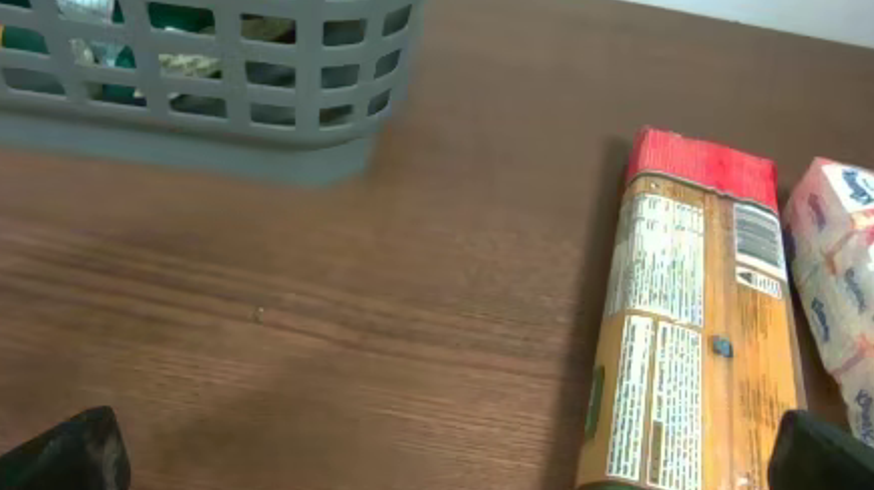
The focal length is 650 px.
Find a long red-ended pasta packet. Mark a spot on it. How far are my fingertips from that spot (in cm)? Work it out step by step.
Where the fingertips would meet: at (448, 441), depth ≈ 9.5 cm
Long red-ended pasta packet: at (694, 392), depth ≈ 24.8 cm
Forward = object depth - fingertip depth = 24.8 - 9.5 = 15.3 cm
Right of the fingertips ≈ 9.3 cm
Down from the fingertips ≈ 3.8 cm
Total distance = √(forward² + right² + down²) = √(15.3² + 9.3² + 3.8²) = 18.3 cm
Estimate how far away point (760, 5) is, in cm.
58.7
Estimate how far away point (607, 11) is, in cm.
57.2
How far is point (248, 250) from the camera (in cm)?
30.6
